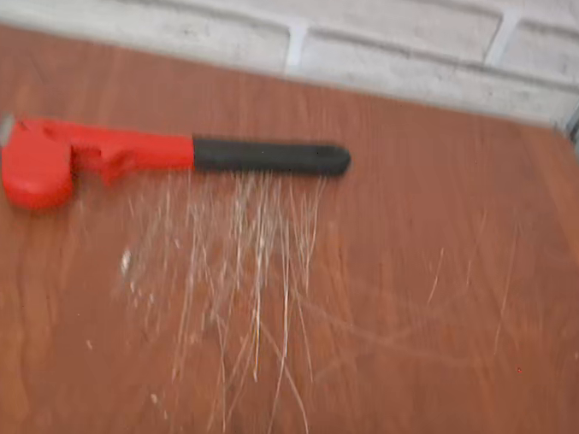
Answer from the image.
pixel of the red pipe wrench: (132, 160)
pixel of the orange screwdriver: no orange screwdriver visible
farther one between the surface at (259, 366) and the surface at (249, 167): the surface at (249, 167)
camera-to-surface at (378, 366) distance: 299 mm
